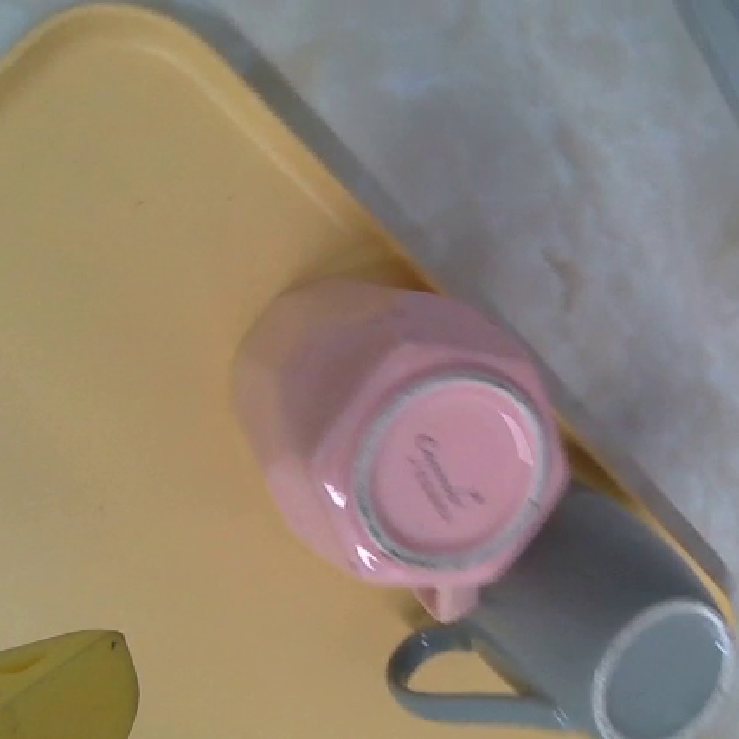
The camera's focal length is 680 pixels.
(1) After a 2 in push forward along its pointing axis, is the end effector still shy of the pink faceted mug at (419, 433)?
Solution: yes
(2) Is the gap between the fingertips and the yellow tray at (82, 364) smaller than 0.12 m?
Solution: no
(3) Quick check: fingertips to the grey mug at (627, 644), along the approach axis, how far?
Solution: about 8.1 cm
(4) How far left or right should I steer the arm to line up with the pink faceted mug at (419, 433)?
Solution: left by 1.2 cm
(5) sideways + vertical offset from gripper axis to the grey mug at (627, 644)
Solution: right by 4.5 cm / down by 7.4 cm
